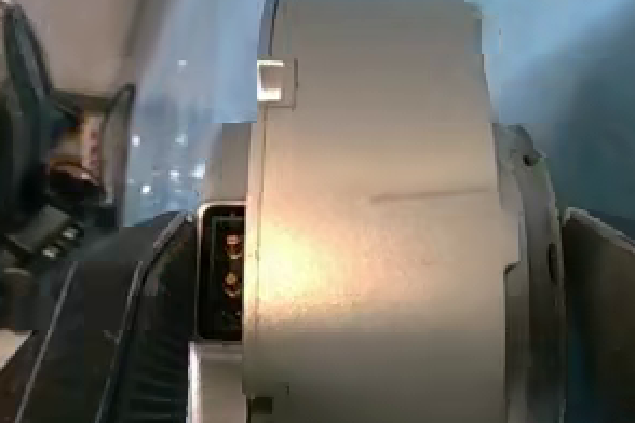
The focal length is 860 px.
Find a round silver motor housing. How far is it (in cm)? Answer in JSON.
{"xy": [381, 406], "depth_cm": 8.2}
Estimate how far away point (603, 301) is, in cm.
9.2
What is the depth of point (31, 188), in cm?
24.5
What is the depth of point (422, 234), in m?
0.085
